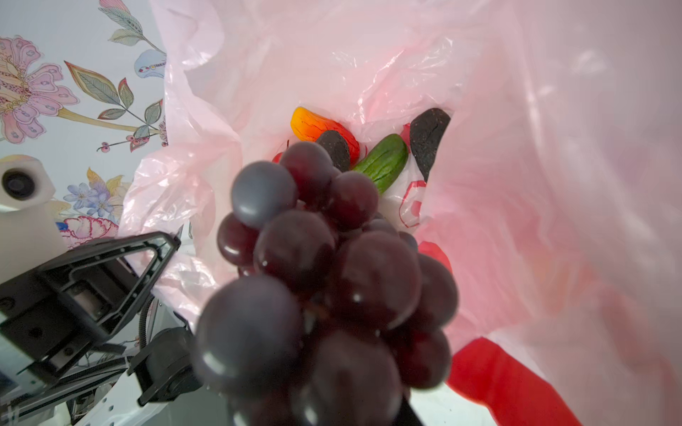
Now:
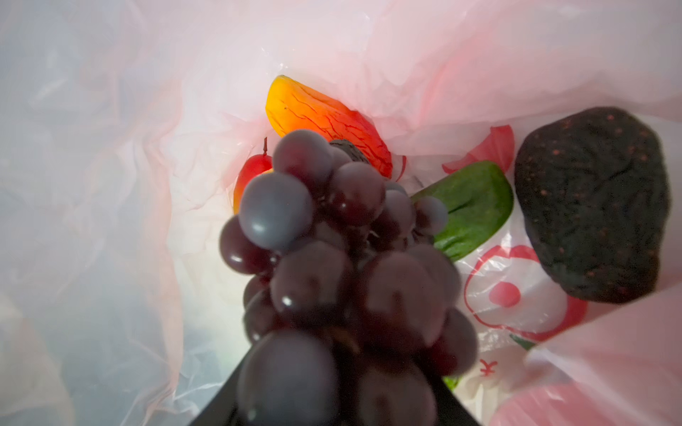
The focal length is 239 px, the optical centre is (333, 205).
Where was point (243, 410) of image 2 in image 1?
on the gripper
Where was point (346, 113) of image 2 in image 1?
[334, 123]
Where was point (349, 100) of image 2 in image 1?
[335, 116]
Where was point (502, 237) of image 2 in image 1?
[413, 177]
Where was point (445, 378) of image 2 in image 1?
on the gripper
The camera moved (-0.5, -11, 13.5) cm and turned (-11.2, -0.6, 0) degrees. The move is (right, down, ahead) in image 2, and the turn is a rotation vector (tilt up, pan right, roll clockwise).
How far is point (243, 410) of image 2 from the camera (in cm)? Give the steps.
Match in image 1: it moves with the camera, so can't triangulate
Estimated depth ≈ 5.2 cm
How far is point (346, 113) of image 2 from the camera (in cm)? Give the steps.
Match in image 1: (334, 123)
Lens distortion: small, but non-square pixels can throw off triangulation
Estimated depth ≈ 16.7 cm
